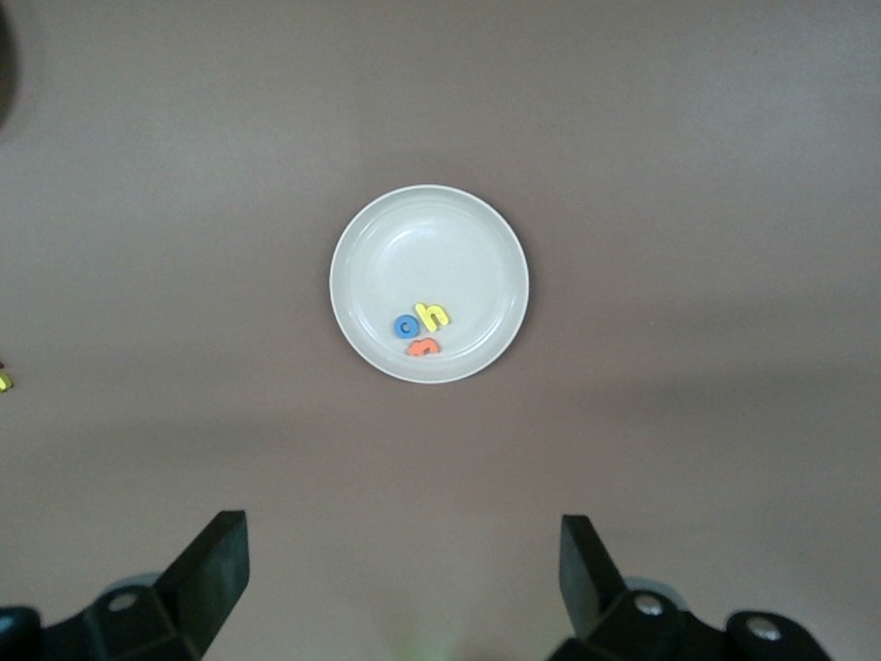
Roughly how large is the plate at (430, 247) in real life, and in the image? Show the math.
Real size ≈ 19.9 cm
Edges: (428, 185), (428, 383)
Size in the image = 383 - 185 = 198 px
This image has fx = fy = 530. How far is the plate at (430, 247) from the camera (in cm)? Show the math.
Distance from the camera = focal length × real size / size in the image = 530 × 19.9 / 198 = 53.3 cm
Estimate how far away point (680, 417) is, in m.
0.57
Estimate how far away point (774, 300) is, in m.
0.53
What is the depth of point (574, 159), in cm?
51.5
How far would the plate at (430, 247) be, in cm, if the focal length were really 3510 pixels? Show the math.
Distance from the camera = focal length × real size / size in the image = 3510 × 19.9 / 198 = 352.8 cm
